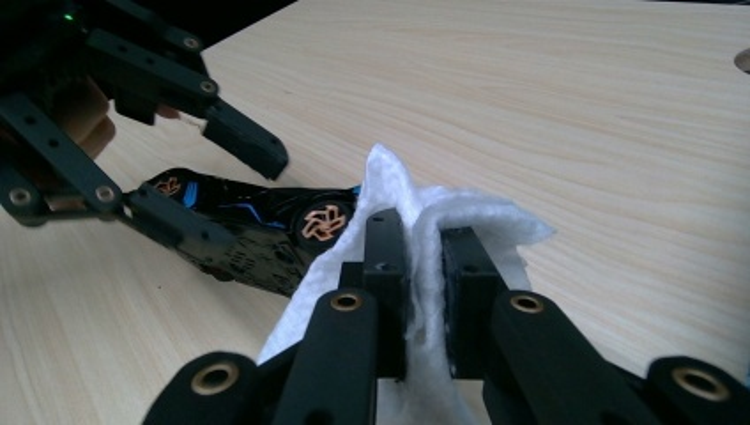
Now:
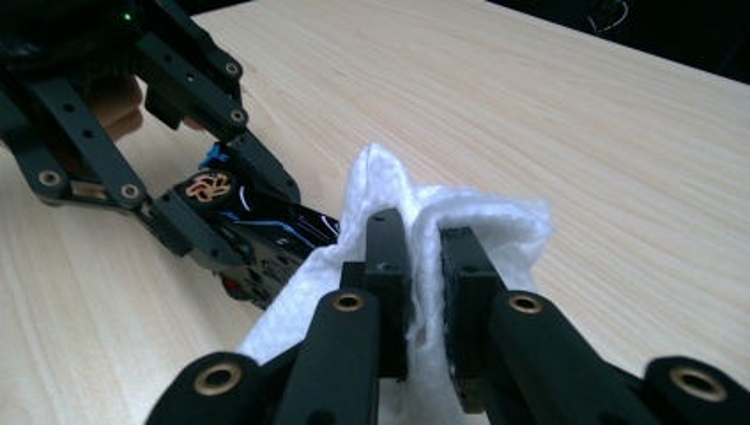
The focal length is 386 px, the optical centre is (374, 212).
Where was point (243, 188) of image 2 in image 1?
moved
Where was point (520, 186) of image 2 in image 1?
[457, 158]
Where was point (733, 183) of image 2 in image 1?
[675, 105]
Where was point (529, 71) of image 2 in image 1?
[469, 45]
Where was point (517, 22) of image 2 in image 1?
[458, 0]
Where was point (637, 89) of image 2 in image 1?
[578, 35]
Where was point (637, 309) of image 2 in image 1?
[572, 250]
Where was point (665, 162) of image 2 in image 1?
[605, 100]
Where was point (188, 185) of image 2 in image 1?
moved
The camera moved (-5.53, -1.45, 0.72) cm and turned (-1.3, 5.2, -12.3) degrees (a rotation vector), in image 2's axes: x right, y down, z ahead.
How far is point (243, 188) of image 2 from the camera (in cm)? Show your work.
In image 1: it moved, so can't triangulate
Depth by eye ≈ 16.0 cm
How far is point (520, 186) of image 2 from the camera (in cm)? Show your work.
In image 1: (457, 158)
Lens distortion: small
With the camera's turn undone = (457, 158) rotated by (1.3, -5.2, 12.3) degrees = (432, 165)
Parallax in x = 432 − 520 = -88 px
Pixels from centre = 432 − 374 = 58 px
Depth = (focal length × move right − pixels from centre × move ahead) ÷ parallax = (386 × (-5.53) − 58 × 0.72) ÷ (-88) = (-2134.58 − 41.76) ÷ (-88) = -2176.34 ÷ (-88) = 24.7 cm
